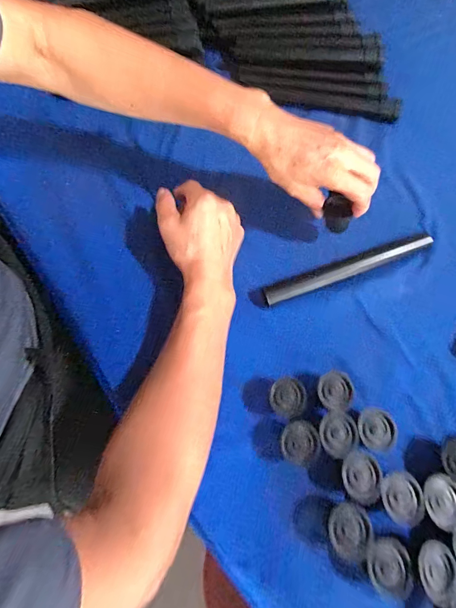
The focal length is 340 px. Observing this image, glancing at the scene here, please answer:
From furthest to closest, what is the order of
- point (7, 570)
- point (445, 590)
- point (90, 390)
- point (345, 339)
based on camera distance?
point (90, 390) → point (345, 339) → point (445, 590) → point (7, 570)

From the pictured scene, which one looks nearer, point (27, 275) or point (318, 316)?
point (318, 316)

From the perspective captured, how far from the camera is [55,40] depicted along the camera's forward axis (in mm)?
302

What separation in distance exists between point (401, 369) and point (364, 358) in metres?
0.041

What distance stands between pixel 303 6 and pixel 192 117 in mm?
401

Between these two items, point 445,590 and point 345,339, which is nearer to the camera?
point 445,590

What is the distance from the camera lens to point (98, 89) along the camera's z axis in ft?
1.089

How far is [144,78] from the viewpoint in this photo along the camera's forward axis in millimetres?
313

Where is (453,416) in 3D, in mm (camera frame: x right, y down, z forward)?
(229, 109, 342)

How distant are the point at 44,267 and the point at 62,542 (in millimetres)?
355

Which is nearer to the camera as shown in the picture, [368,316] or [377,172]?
[377,172]

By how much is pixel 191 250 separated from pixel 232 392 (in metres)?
0.153

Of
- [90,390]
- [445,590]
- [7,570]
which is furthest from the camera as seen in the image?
[90,390]

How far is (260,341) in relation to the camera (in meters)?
0.393

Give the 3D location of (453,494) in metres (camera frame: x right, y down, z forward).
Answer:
(0.196, 0.159, 0.303)

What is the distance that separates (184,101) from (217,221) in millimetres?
123

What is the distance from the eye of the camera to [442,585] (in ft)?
0.928

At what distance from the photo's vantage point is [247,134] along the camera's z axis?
315 mm

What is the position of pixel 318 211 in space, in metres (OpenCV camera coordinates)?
(0.107, -0.111, 0.377)

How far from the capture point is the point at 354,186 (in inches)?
12.46

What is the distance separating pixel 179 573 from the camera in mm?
892

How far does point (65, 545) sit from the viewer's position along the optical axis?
9.92 inches

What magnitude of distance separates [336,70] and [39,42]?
0.429 meters
